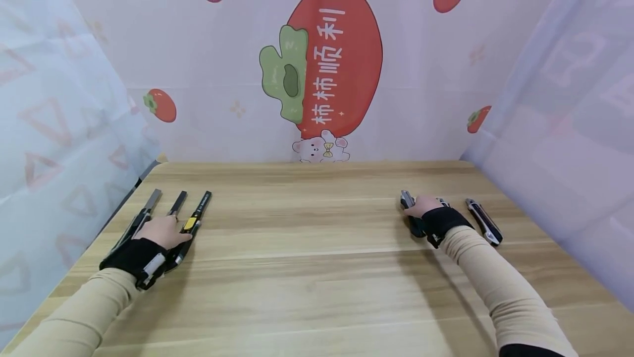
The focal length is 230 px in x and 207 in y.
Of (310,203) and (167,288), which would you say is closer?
(167,288)

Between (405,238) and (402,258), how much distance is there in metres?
0.060

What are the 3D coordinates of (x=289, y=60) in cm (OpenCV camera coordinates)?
(-7.5, -29.5, 52.3)

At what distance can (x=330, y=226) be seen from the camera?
0.541 metres

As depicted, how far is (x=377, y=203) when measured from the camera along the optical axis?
60.3 cm

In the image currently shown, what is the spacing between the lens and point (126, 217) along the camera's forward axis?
0.513 metres

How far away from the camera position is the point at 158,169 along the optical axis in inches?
26.00

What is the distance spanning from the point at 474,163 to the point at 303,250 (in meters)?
0.631

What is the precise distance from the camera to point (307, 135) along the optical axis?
679 mm

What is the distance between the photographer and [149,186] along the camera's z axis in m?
0.598

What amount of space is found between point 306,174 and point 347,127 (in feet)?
0.631

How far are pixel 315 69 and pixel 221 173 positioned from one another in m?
0.402

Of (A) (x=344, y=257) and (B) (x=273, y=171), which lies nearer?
(A) (x=344, y=257)

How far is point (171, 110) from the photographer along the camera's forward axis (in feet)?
1.907

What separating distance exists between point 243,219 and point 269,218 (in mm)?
59

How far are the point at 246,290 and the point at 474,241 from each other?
0.384 meters

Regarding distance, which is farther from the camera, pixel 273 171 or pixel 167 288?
pixel 273 171

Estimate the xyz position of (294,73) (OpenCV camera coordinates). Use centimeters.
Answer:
(-6.5, -27.0, 54.0)

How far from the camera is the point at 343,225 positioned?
543mm

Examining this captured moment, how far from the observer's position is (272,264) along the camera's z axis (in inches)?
17.56

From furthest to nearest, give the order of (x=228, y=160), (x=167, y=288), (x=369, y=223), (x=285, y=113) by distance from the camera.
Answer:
(x=228, y=160), (x=285, y=113), (x=369, y=223), (x=167, y=288)

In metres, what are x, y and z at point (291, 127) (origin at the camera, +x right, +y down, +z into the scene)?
(-0.087, -0.156, 0.640)

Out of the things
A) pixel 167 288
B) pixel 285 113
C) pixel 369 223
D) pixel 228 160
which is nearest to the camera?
pixel 167 288
